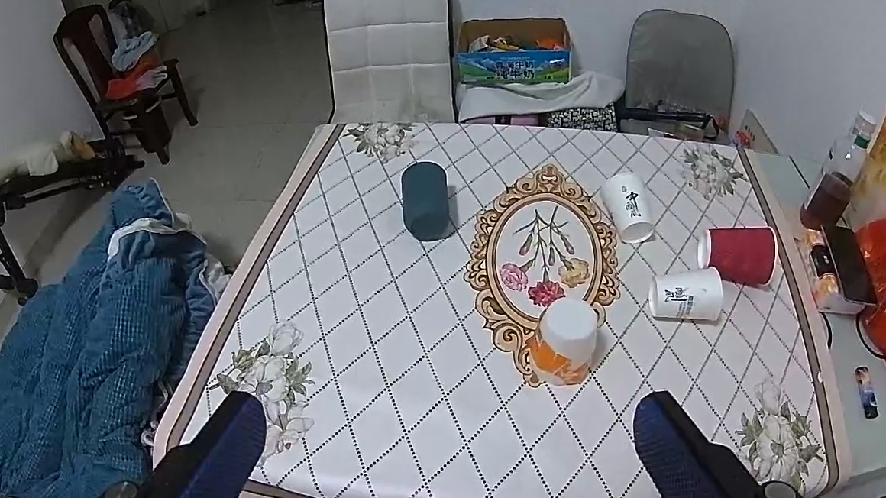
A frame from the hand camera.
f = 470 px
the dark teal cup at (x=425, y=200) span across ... 69 mm
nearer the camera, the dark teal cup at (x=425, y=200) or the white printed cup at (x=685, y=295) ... the white printed cup
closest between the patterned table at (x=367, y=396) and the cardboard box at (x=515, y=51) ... the patterned table
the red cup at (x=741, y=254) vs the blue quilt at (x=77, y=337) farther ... the blue quilt
